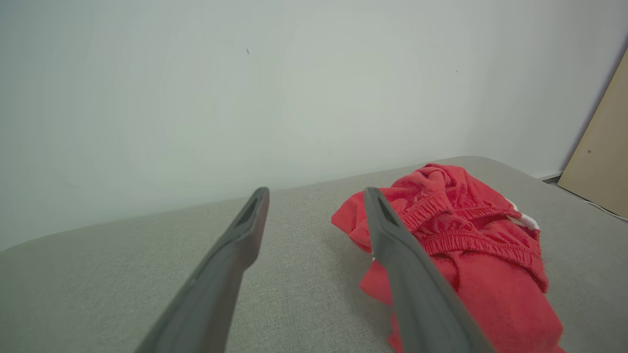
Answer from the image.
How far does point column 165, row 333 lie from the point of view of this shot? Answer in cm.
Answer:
Its depth is about 5.1 centimetres.
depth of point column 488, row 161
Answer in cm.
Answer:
60.6 centimetres, roughly.
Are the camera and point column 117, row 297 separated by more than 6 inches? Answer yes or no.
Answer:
yes
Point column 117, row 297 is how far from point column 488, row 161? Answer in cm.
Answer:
My estimate is 77.6 centimetres.
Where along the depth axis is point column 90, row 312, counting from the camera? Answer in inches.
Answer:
I'd estimate 9.8 inches.
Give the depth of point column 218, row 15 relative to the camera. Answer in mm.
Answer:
Looks like 431 millimetres.
